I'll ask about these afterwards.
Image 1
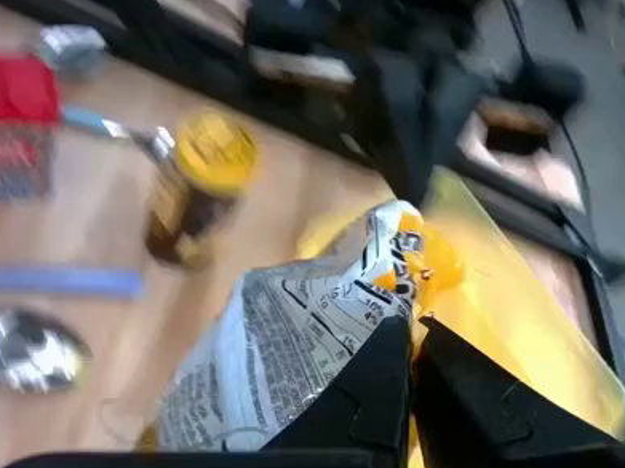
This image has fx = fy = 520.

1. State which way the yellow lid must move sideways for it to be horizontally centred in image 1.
Right.
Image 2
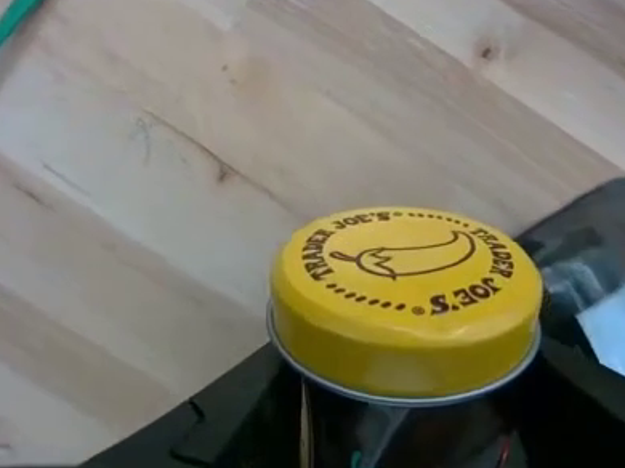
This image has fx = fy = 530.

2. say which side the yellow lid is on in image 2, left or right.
Right.
